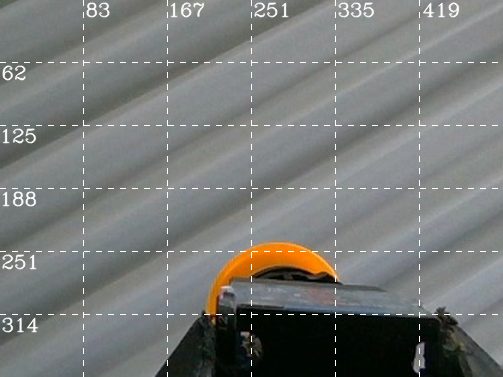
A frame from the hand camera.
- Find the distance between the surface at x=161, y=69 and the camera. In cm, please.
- Roughly 108.7 centimetres.
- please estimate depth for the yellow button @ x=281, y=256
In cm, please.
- Roughly 16.2 centimetres.
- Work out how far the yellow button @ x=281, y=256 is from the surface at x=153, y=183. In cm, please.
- Roughly 87.0 centimetres.
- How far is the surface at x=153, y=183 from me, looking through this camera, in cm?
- Roughly 101.3 centimetres.
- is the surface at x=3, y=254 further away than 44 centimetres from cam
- Yes.
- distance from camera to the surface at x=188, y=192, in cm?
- Roughly 100.2 centimetres.
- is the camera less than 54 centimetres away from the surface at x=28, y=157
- No.
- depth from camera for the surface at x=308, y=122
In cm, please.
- Roughly 102.0 centimetres.
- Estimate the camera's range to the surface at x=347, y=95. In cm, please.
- Roughly 102.9 centimetres.
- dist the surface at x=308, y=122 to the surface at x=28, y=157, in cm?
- Roughly 50.1 centimetres.
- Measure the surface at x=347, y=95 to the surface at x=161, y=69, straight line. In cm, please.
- Roughly 34.5 centimetres.
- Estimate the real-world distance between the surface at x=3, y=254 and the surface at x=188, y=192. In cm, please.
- Roughly 33.8 centimetres.
